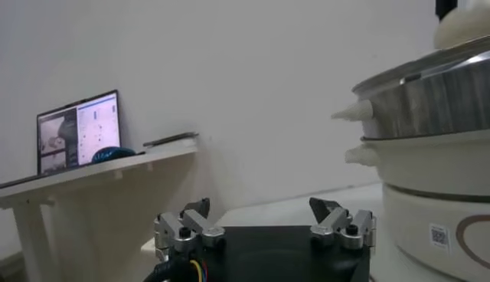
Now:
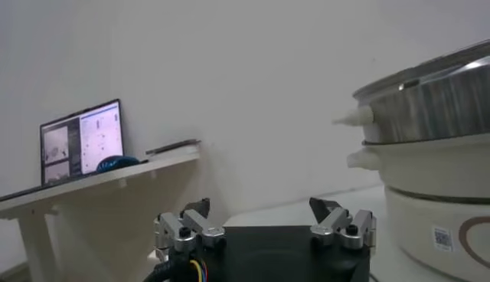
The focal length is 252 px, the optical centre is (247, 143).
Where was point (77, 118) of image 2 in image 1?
[74, 108]
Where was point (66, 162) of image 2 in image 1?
[63, 153]
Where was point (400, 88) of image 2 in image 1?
[401, 82]
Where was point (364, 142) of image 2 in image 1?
[362, 138]
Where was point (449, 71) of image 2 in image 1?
[452, 65]
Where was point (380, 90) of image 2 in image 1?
[380, 84]
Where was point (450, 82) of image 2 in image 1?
[452, 76]
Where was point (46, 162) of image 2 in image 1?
[42, 152]
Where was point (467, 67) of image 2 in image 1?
[469, 61]
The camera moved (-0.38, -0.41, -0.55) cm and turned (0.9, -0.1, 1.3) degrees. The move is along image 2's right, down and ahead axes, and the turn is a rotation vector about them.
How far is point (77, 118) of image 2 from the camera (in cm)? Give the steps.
Same point in image 1: (74, 108)
Lens distortion: small
With the camera's turn undone = (74, 108) rotated by (-0.9, 0.1, -1.3) degrees = (74, 116)
Shift in x = 74 − 77 = -3 px, too small to triangulate
Estimated depth ≈ 82.2 cm
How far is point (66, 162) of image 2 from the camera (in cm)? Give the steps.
Same point in image 1: (63, 153)
Lens distortion: small
With the camera's turn undone = (63, 153) rotated by (-0.9, 0.1, -1.3) degrees = (64, 161)
Shift in x = 64 − 66 = -2 px, too small to triangulate
Estimated depth ≈ 80.2 cm
